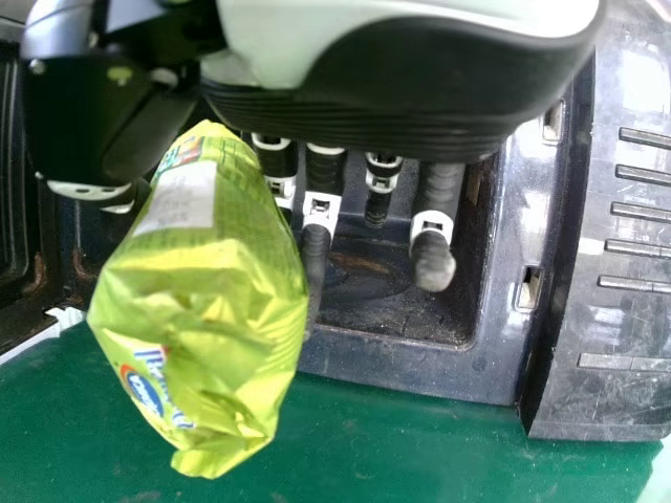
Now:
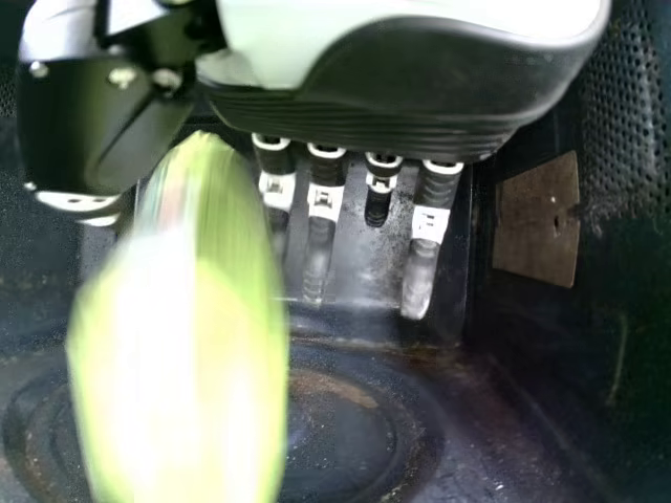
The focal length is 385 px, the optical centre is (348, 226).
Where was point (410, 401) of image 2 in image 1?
[407, 270]
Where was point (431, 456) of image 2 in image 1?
[406, 287]
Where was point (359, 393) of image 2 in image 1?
[380, 267]
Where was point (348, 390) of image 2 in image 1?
[373, 263]
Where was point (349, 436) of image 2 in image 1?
[368, 279]
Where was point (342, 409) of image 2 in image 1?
[368, 270]
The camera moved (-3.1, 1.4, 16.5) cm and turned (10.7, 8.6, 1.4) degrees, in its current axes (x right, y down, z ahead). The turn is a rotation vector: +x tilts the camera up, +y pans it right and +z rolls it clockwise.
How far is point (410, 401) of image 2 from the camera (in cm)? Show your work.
Same point in image 1: (407, 270)
Lens distortion: too large to triangulate
Depth by eye: about 19.9 cm
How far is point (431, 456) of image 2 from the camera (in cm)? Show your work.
Same point in image 1: (406, 287)
Lens distortion: too large to triangulate
Depth by eye: about 13.8 cm
